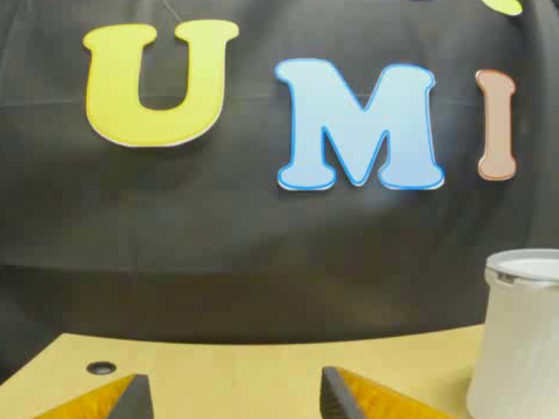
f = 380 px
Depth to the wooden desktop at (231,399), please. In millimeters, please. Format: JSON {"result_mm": 512}
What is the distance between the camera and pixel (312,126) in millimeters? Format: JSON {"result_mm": 745}
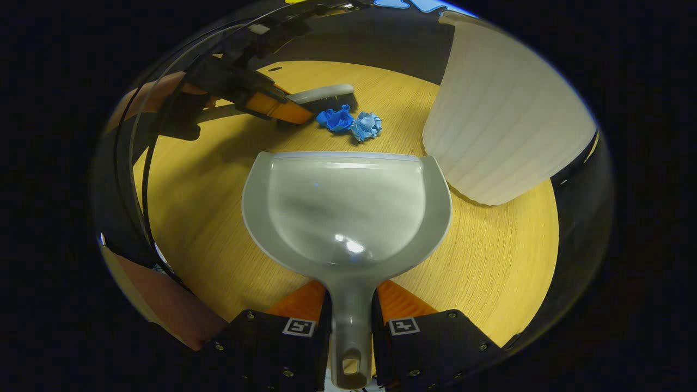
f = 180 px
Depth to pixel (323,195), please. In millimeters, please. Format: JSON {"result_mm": 179}
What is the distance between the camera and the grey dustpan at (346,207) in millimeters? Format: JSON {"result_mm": 176}
